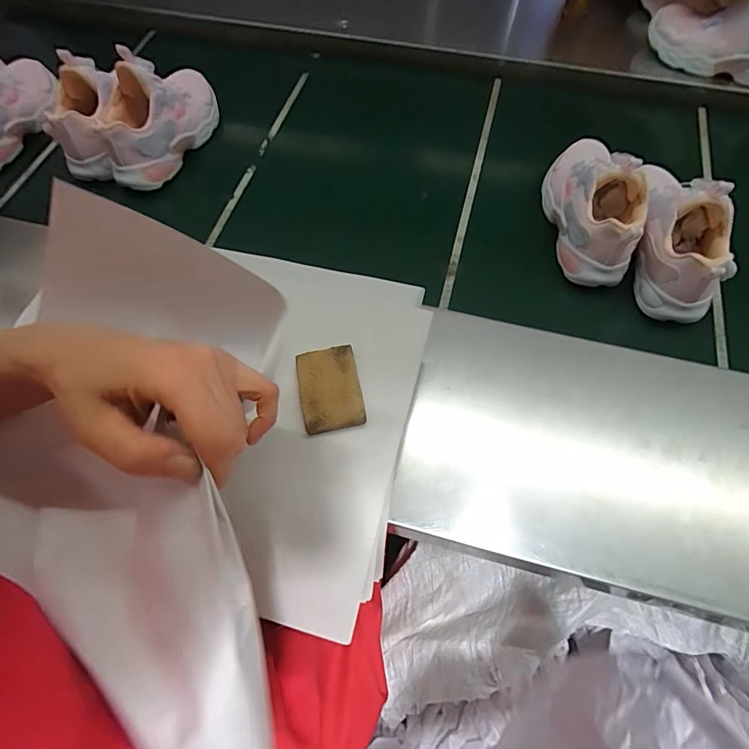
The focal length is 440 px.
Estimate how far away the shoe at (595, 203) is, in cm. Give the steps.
Opposite edges: (594, 139), (594, 287)
True span across the line of sight ≈ 17.8 cm
Apparent span = 287 - 139 = 148 px
Distance = focal length × true span / apparent span = 440 × 17.8 / 148 = 52.9 cm
